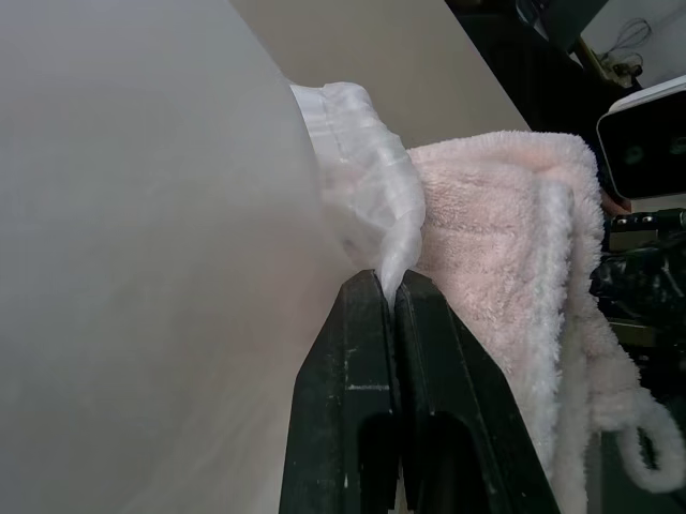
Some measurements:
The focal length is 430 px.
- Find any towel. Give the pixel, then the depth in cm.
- [504, 269], 9.8 cm
